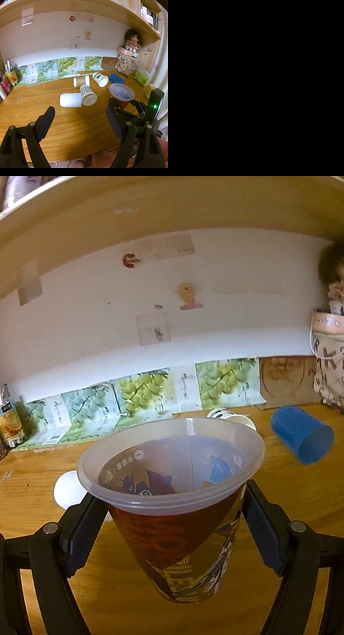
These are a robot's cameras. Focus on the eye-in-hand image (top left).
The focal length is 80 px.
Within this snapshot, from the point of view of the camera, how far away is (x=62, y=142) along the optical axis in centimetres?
21.3

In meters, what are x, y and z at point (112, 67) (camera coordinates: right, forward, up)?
(0.271, 0.706, 0.157)

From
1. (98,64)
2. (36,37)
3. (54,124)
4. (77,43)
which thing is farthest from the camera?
(98,64)

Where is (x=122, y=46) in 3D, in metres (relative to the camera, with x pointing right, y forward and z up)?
(0.359, 0.607, 0.347)

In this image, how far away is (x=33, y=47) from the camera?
39.3 cm

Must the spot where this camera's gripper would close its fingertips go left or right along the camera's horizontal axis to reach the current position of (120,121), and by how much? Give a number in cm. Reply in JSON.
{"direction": "right", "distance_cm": 5.1}

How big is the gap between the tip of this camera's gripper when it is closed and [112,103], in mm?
112

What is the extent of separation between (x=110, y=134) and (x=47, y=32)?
0.62m

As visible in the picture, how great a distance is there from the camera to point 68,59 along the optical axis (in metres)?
0.54

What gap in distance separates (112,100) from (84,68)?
1.502 ft

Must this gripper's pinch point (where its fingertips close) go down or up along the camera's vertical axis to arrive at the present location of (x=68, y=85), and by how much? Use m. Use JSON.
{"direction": "up", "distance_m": 0.027}

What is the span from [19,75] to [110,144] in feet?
2.28

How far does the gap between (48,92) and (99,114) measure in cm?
28.0

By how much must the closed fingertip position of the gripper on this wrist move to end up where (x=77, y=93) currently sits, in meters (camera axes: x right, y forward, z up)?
(-0.020, 0.204, -0.003)

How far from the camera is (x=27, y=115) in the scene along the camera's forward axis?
26.7 cm

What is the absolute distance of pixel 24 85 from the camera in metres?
0.41

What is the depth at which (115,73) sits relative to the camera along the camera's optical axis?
2.073 feet

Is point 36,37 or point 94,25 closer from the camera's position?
point 36,37

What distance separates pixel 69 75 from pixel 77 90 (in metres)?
0.15

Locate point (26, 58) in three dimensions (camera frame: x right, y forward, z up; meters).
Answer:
(-0.381, 0.415, 0.174)

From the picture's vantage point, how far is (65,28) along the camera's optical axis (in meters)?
0.40

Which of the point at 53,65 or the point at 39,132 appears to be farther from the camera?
the point at 53,65

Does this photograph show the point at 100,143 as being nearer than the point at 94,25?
Yes

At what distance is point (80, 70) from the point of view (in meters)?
0.60

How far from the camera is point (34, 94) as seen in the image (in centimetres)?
37.1

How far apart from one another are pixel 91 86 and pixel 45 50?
14.59 inches

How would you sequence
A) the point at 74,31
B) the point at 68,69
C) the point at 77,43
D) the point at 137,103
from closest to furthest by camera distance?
the point at 137,103
the point at 74,31
the point at 77,43
the point at 68,69
